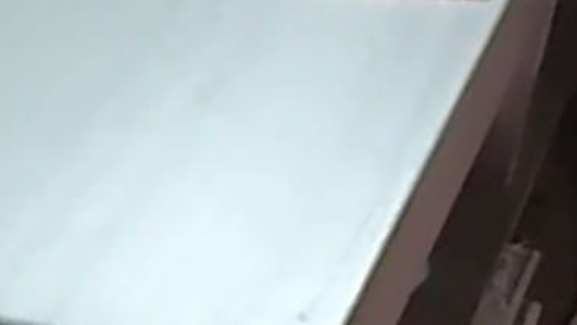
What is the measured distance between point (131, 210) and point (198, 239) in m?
0.030

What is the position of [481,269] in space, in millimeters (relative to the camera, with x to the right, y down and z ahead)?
(189, 105, 1003)

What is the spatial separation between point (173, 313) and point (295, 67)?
0.126 metres

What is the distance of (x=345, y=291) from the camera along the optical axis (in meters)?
0.377

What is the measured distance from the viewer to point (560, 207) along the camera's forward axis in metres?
1.198

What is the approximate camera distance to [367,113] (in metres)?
0.427

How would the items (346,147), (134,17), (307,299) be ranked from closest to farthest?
1. (307,299)
2. (346,147)
3. (134,17)

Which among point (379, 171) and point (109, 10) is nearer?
point (379, 171)

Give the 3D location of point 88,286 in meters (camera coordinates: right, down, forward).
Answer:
(-0.072, 0.045, 0.379)

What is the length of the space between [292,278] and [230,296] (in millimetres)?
24

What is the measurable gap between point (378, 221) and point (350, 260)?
20 mm

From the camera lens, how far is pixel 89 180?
0.416 meters

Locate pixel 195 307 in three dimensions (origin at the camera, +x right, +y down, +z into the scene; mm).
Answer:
(-33, 52, 372)

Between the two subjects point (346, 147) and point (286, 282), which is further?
point (346, 147)

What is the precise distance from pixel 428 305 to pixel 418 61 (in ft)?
1.835

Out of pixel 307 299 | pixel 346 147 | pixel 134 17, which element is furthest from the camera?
pixel 134 17

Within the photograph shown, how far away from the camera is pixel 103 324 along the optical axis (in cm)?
36.6

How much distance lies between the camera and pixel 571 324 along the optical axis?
3.855ft

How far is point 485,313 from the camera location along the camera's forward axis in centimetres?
101.2

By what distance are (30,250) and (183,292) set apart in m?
0.060

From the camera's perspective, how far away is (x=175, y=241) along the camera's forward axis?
1.293ft

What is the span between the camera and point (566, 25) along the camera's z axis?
3.544 ft

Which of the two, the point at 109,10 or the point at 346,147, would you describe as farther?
the point at 109,10
